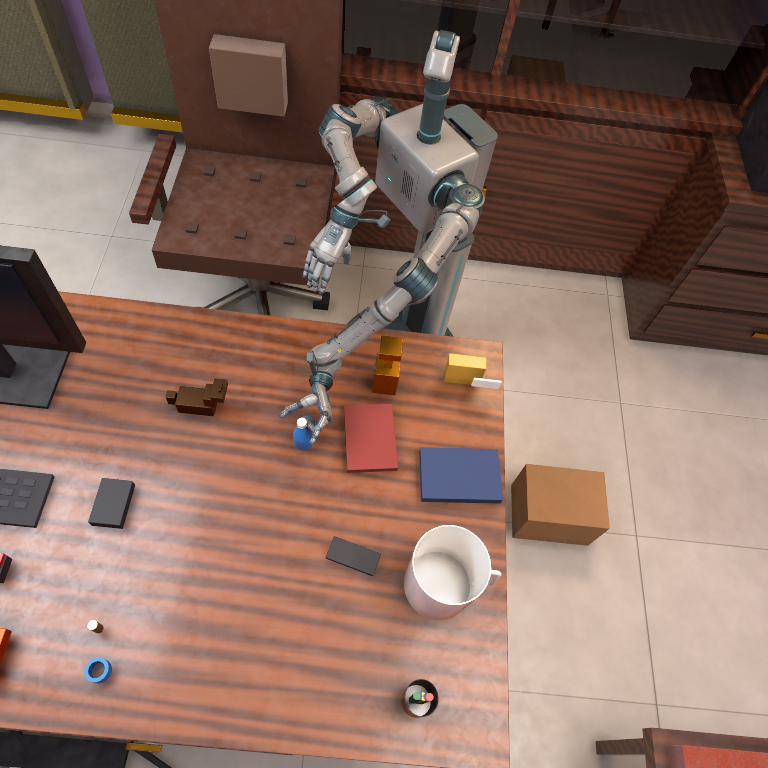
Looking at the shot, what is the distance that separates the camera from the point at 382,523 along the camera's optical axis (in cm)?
172.2

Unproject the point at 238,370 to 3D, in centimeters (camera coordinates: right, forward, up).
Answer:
(-42.8, 191.4, 4.0)

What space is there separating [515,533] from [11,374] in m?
1.78

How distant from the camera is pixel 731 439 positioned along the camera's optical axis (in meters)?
2.83

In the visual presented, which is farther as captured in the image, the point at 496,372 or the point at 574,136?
the point at 574,136

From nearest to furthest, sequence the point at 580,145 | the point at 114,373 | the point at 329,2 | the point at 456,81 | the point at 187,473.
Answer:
1. the point at 187,473
2. the point at 114,373
3. the point at 329,2
4. the point at 456,81
5. the point at 580,145

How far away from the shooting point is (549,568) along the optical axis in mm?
2475

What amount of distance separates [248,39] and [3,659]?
196.0 centimetres

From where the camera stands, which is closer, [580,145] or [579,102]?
[579,102]

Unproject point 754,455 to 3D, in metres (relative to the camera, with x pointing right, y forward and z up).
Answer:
(1.594, 2.798, -0.308)

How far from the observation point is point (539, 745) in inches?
85.55

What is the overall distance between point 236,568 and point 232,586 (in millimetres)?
45

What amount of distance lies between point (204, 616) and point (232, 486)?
13.14 inches

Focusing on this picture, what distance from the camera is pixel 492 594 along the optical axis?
1655 mm

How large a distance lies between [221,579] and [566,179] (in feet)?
6.84

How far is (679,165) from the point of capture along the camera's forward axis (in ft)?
8.55

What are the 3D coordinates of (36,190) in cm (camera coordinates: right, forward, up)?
(-170.2, 318.6, 94.8)

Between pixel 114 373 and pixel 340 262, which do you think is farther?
pixel 340 262

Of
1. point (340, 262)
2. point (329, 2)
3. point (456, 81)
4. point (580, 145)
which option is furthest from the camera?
point (340, 262)

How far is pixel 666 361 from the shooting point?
3006 millimetres

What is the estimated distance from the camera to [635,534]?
8.441 feet

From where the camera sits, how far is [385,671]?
1543mm

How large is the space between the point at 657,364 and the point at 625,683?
1.40 meters
